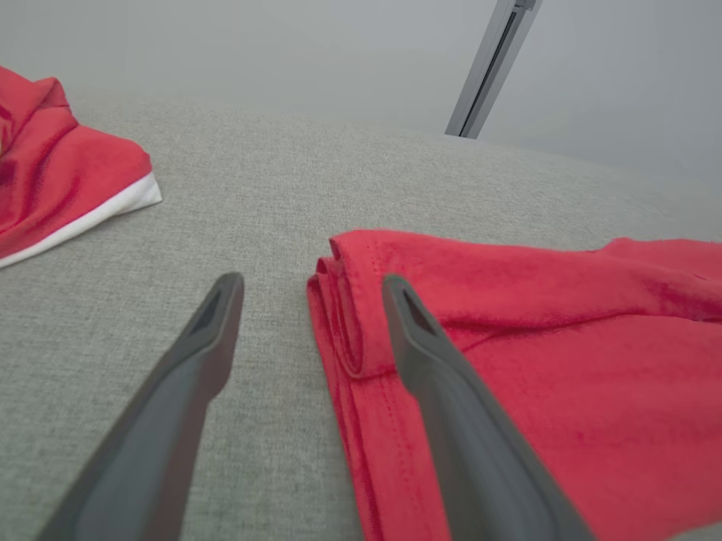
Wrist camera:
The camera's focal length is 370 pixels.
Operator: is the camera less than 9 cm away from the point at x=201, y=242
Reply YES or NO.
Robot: NO
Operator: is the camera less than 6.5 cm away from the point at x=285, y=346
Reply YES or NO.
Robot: NO
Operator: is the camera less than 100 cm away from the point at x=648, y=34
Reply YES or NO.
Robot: YES
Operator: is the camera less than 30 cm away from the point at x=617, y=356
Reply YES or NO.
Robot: YES
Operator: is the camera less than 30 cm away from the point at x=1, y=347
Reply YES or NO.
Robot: YES
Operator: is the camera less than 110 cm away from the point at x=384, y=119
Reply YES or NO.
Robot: YES
